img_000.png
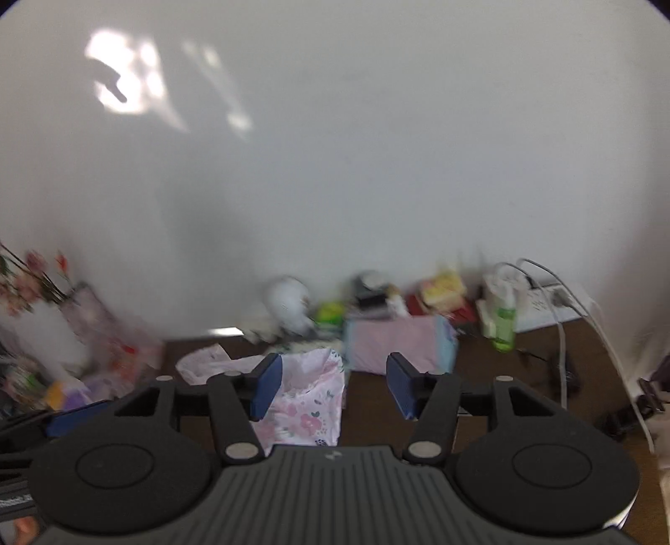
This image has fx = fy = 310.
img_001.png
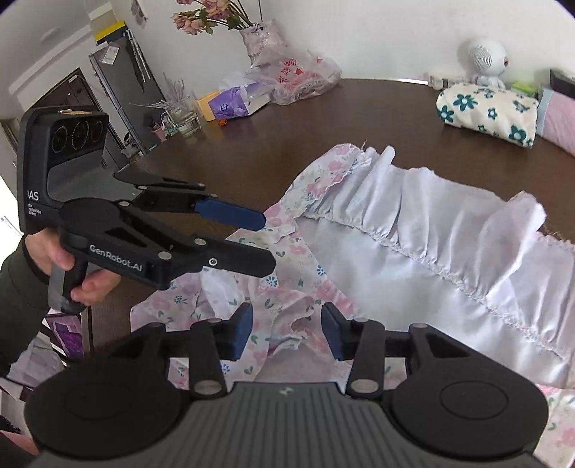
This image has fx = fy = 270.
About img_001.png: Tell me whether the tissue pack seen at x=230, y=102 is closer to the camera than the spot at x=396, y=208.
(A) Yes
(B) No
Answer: B
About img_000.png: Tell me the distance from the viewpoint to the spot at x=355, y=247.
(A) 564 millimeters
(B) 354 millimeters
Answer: A
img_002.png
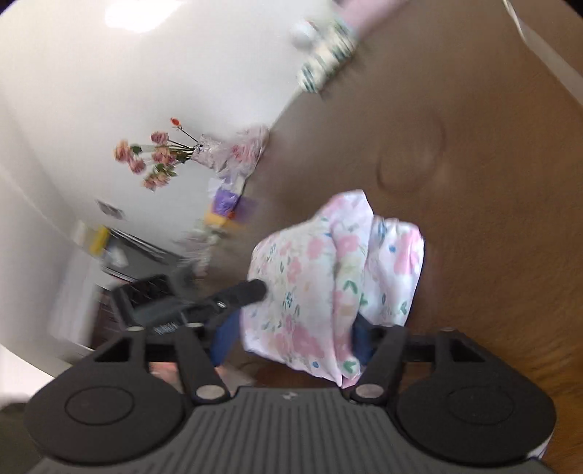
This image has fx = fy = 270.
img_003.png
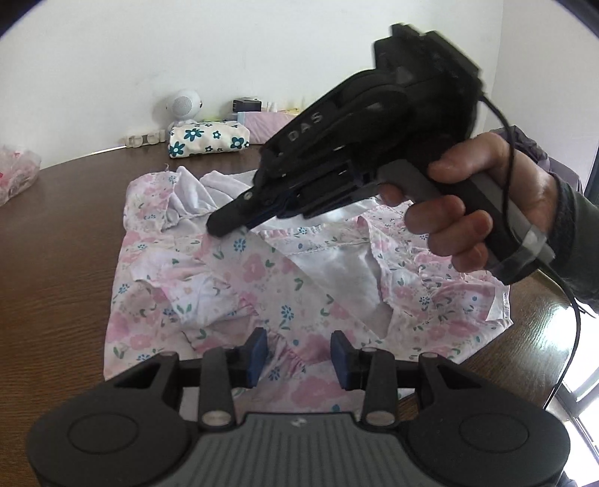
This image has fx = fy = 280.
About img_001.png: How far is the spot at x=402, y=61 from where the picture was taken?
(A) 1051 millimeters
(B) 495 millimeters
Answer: B
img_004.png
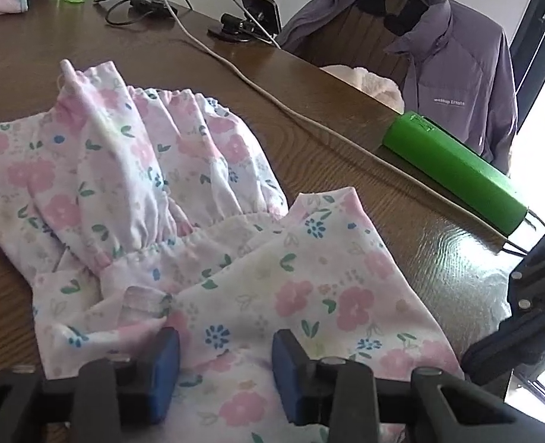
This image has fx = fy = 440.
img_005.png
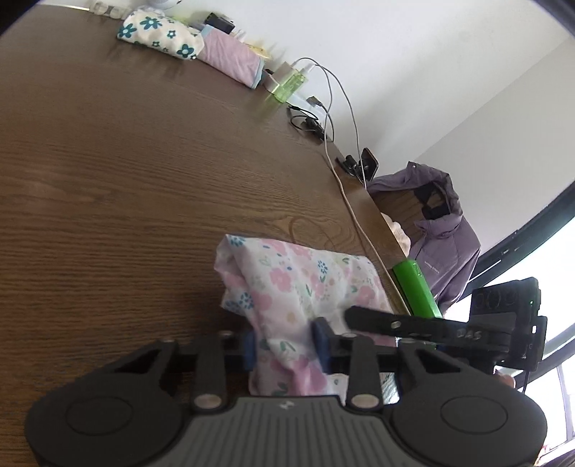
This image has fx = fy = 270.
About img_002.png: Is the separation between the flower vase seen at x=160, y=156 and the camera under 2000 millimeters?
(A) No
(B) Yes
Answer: B
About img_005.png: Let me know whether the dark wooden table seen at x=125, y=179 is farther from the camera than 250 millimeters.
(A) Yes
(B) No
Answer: B
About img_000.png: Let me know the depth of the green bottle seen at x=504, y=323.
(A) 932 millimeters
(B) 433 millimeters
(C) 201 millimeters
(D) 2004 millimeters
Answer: B
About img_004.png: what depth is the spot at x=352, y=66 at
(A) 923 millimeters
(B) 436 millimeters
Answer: A
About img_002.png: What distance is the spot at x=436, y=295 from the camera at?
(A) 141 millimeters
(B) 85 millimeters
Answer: A
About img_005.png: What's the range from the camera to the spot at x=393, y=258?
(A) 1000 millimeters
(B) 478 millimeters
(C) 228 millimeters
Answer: B
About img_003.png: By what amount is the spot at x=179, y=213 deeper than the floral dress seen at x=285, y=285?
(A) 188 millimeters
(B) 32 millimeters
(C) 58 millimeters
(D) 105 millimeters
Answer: D
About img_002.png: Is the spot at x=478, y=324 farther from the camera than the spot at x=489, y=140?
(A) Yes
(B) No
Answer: B
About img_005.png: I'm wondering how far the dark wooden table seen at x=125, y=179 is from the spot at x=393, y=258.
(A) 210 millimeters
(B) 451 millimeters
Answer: B
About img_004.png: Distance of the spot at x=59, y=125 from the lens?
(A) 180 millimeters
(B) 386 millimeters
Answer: A
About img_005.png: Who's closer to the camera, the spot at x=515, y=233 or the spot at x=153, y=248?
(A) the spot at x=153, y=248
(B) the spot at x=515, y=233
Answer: A
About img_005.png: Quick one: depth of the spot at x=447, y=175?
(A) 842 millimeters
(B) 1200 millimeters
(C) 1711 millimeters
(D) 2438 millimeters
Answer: A
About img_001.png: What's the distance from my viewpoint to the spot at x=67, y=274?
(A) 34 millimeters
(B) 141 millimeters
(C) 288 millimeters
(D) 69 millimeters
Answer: B
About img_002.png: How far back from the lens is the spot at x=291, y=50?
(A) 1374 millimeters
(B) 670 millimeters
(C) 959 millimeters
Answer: B
